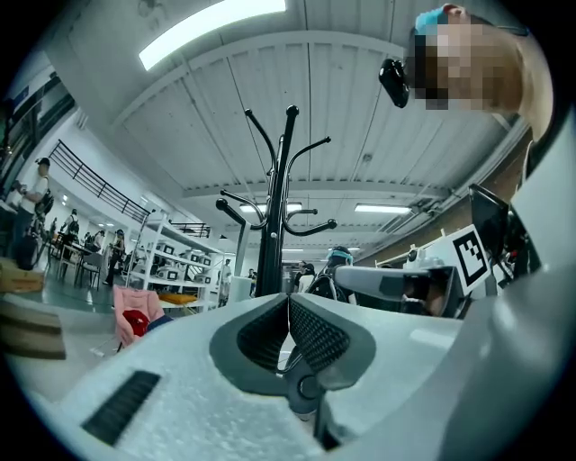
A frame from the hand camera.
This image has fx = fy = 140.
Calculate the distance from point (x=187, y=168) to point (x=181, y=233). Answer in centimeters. approximately 117.6 cm
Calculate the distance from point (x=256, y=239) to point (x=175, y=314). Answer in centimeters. approximately 302.3 cm
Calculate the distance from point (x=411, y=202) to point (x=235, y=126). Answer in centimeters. approximately 377.2 cm
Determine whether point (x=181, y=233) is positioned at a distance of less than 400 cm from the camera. yes
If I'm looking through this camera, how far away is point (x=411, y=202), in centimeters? approximately 251.1 cm
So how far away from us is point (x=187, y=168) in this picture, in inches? approximately 79.0 in
